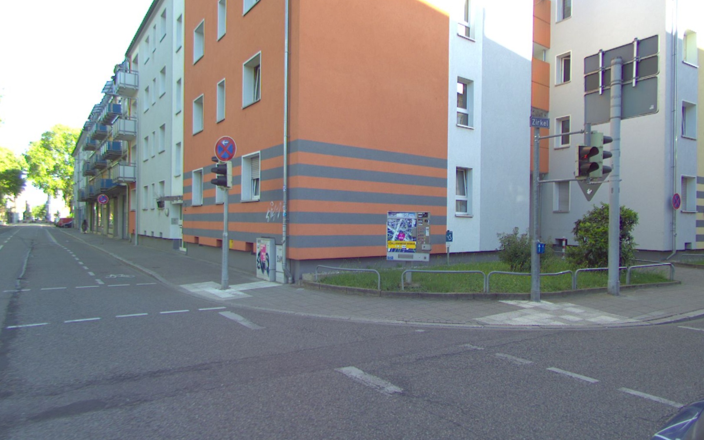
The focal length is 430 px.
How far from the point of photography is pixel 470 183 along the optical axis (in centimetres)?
1457

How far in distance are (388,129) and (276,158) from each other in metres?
3.21

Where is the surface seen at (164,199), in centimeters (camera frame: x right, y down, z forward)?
(-918, -96, 2057)

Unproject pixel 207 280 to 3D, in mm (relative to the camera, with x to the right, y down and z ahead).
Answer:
(-3787, 1529, 11063)

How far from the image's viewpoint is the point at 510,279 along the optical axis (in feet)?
31.8

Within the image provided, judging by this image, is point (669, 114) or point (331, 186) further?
point (669, 114)

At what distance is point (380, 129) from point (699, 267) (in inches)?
471

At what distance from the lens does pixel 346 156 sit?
36.7ft

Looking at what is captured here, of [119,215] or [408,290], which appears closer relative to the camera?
[408,290]

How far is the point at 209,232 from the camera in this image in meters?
15.4

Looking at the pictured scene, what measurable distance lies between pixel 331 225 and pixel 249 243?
10.5 feet

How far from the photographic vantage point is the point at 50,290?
9092 millimetres

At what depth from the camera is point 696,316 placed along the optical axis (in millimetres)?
8194

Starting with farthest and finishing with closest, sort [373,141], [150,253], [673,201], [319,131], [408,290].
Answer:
1. [150,253]
2. [673,201]
3. [373,141]
4. [319,131]
5. [408,290]

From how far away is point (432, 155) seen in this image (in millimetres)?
13170

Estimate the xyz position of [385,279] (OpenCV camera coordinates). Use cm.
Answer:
(73, 124, 946)

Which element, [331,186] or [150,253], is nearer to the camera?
[331,186]

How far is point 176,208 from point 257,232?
9.59 metres

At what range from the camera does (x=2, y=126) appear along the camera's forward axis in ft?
140

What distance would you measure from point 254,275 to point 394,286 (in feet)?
14.2

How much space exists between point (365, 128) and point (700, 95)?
1474 centimetres

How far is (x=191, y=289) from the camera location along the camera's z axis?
9.77 meters

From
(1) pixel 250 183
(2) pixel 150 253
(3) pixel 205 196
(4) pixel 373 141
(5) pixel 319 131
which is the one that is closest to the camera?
(5) pixel 319 131
